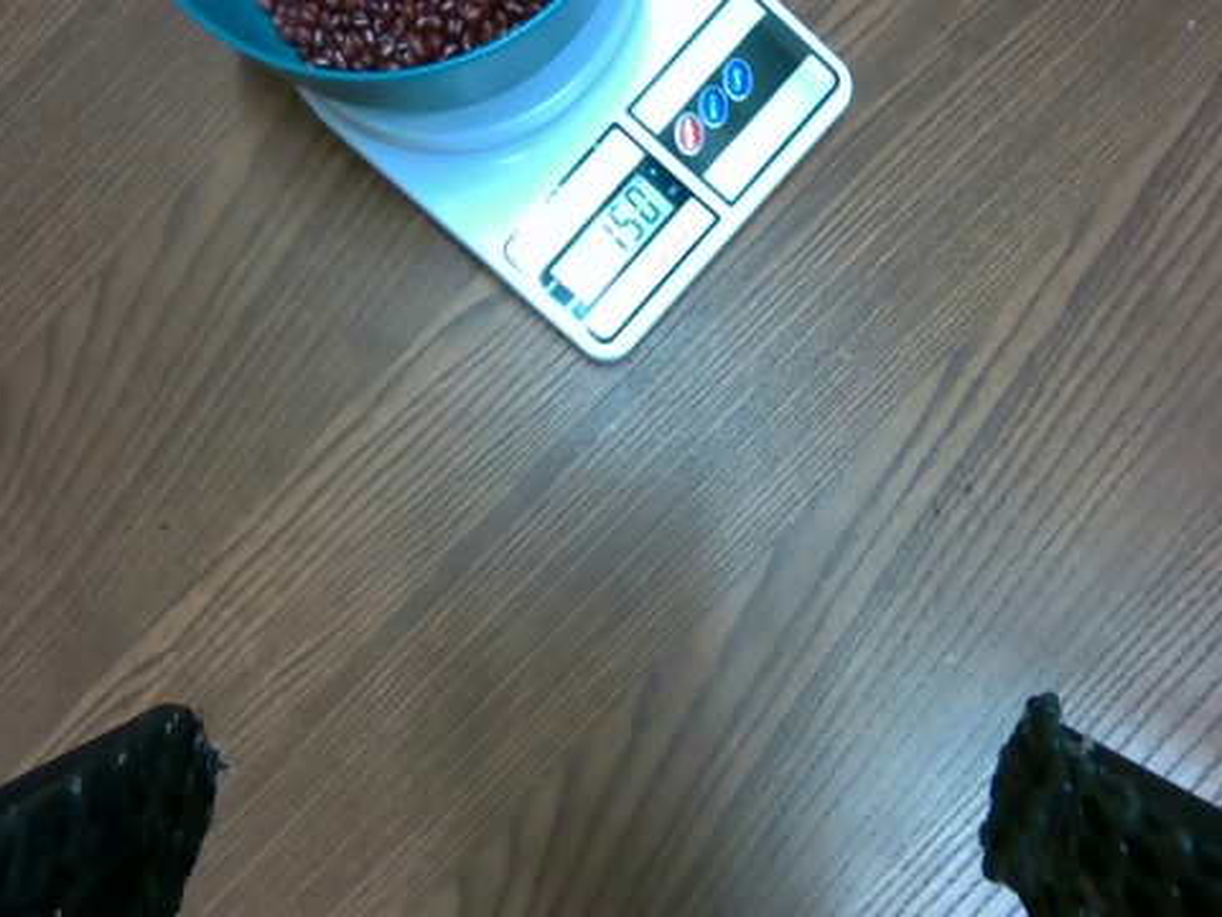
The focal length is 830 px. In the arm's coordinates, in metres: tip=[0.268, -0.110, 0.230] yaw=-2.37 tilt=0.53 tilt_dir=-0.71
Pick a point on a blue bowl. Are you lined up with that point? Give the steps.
Blue bowl: pixel (540, 42)
Where the gripper would land: (640, 585)
Gap right in the image ≈ -0.034 m
Gap up in the image ≈ 0.183 m
Image right, in the arm's axes = (cos(yaw), sin(yaw)) = (cos(-2.37), sin(-2.37)) = (-0.717, -0.697)
Image up, in the arm's axes = (-sin(yaw), cos(yaw)) = (0.697, -0.717)
Move = gap right × image right + gap up × image up = -0.034 × (-0.717, -0.697) + 0.183 × (0.697, -0.717) = (0.152, -0.108) m
Goal = tip + move = (0.268, -0.110) + (0.152, -0.108) = (0.420, -0.218) m
Length of the move = √(0.152² + (-0.108)²) = 0.186 m
Lined up (within 0.02 m)? 0.186 ≥ 0.02, so no
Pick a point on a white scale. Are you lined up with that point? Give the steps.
White scale: pixel (596, 177)
Where the gripper would land: (640, 585)
Gap right in the image ≈ -0.018 m
Gap up in the image ≈ 0.159 m
Image right, in the arm's axes = (cos(yaw), sin(yaw)) = (cos(-2.37), sin(-2.37)) = (-0.717, -0.697)
Image up, in the arm's axes = (-sin(yaw), cos(yaw)) = (0.697, -0.717)
Move = gap right × image right + gap up × image up = -0.018 × (-0.717, -0.697) + 0.159 × (0.697, -0.717) = (0.124, -0.101) m
Goal = tip + move = (0.268, -0.110) + (0.124, -0.101) = (0.392, -0.211) m
Length of the move = √(0.124² + (-0.101)²) = 0.160 m
Lined up (within 0.02 m)? 0.160 ≥ 0.02, so no
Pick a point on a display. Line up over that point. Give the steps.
Display: pixel (630, 217)
Where the gripper would land: (640, 585)
Gap right in the image ≈ -0.006 m
Gap up in the image ≈ 0.143 m
Image right, in the arm's axes = (cos(yaw), sin(yaw)) = (cos(-2.37), sin(-2.37)) = (-0.717, -0.697)
Image up, in the arm's axes = (-sin(yaw), cos(yaw)) = (0.697, -0.717)
Move = gap right × image right + gap up × image up = -0.006 × (-0.717, -0.697) + 0.143 × (0.697, -0.717) = (0.104, -0.098) m
Goal = tip + move = (0.268, -0.110) + (0.104, -0.098) = (0.372, -0.208) m
Length of the move = √(0.104² + (-0.098)²) = 0.143 m
Lined up before moving (within 0.02 m)? 0.143 ≥ 0.02, so no
